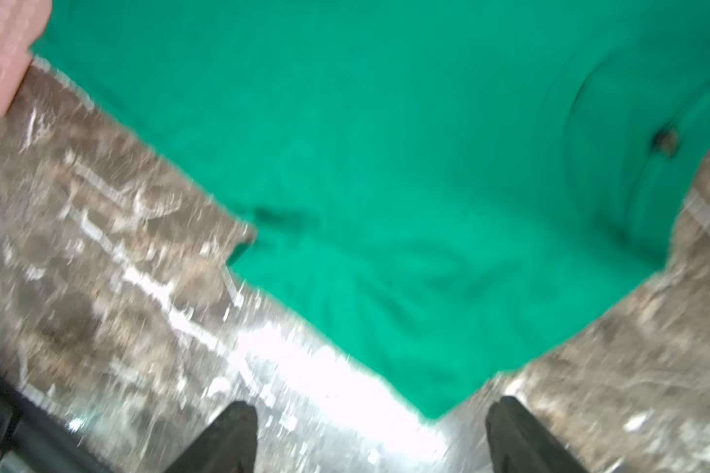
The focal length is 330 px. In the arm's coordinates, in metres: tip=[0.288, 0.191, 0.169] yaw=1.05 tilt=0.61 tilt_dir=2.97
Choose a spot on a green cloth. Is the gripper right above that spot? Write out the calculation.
Green cloth: pixel (417, 100)
Spot straight below the gripper: (422, 323)
Error right in the image ~ -0.002 m
Error up in the image ~ 0.160 m
Image right, in the arm's axes = (cos(yaw), sin(yaw)) = (cos(1.05), sin(1.05)) = (0.498, 0.867)
Image up, in the arm's axes = (-sin(yaw), cos(yaw)) = (-0.867, 0.498)
Move = error right * image right + error up * image up = -0.002 * (0.498, 0.867) + 0.160 * (-0.867, 0.498) = (-0.140, 0.078) m
New position = tip + move = (0.288, 0.191) + (-0.140, 0.078) = (0.148, 0.269) m
Length of the move = sqrt((-0.140)**2 + 0.078**2) = 0.160 m
Lined up (within 0.02 m)? 0.160 >= 0.02, so no
